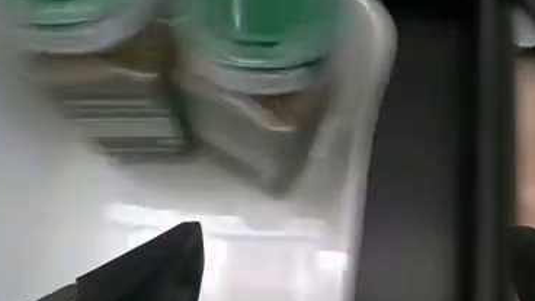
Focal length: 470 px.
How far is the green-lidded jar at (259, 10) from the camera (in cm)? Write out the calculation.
Physical span ≈ 4.1 cm
Edge pixels: (179, 10), (339, 10)
Apparent span = 339 − 179 = 160 px
Distance from the camera = focal length × physical span ÷ apparent span = 470 × 4.1 ÷ 160 = 12.0 cm
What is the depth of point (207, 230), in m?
0.21
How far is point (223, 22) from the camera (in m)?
0.12
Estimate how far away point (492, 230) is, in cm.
20.4
